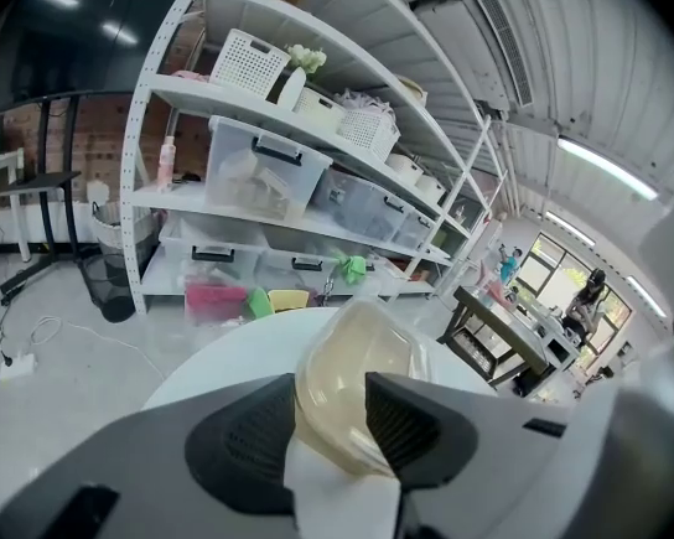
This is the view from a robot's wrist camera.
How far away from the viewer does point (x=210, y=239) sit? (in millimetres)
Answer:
~924 mm
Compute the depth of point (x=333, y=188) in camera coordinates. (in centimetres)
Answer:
~117.5 cm
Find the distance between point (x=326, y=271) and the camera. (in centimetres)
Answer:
~105.5 cm
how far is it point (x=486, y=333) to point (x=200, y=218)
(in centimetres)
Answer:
~327.7 cm
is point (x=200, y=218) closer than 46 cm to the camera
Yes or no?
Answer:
no
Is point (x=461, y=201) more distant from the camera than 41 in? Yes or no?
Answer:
yes
